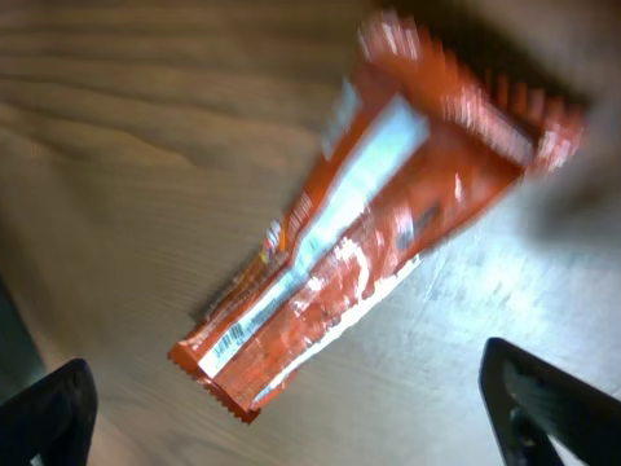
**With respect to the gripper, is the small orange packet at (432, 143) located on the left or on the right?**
Right

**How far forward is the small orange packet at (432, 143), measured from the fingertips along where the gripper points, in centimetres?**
Roughly 2.2 centimetres

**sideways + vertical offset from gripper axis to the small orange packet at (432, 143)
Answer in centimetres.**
3.5 centimetres to the right, 5.0 centimetres up

